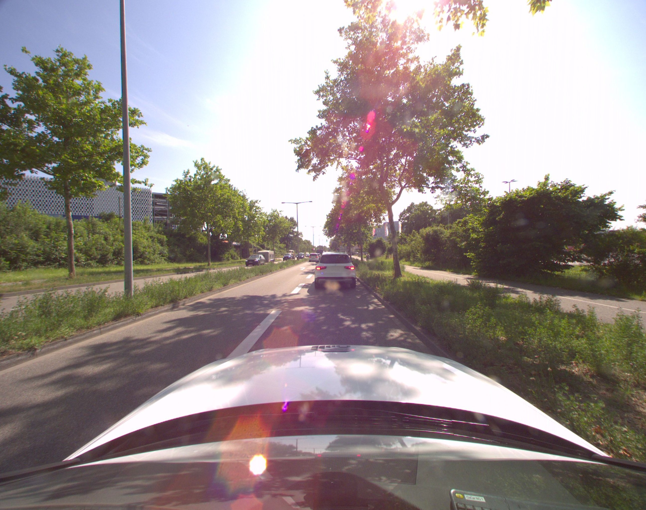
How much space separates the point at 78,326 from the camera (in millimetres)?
4472

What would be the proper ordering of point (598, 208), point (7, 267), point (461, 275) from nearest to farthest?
point (598, 208) → point (461, 275) → point (7, 267)

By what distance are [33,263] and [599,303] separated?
116 feet

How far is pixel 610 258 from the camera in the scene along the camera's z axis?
371 inches

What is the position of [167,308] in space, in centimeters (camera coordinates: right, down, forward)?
(-438, 148, 661)

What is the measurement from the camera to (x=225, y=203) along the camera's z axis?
87.7 ft

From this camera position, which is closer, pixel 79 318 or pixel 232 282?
pixel 79 318

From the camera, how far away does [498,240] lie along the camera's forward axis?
13947 mm

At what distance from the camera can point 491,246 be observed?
14.6m

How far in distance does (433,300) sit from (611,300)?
629 cm

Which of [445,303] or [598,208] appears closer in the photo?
[445,303]

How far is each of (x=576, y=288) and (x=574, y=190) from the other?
4.78 metres

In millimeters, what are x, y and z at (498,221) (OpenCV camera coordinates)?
(10064, -1868, 14268)

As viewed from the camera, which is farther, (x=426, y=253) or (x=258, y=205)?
(x=258, y=205)

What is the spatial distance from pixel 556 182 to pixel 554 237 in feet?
10.7

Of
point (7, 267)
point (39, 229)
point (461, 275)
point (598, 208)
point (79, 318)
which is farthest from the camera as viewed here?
point (39, 229)

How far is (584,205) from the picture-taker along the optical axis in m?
12.1

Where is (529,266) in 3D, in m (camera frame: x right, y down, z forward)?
(10.64, 0.66, 12.73)

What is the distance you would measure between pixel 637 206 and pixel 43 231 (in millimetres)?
41187

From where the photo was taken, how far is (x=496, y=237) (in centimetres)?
1361

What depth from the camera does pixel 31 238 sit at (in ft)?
74.9

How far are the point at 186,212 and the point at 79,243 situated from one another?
11704mm

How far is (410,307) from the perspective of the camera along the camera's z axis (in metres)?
5.52
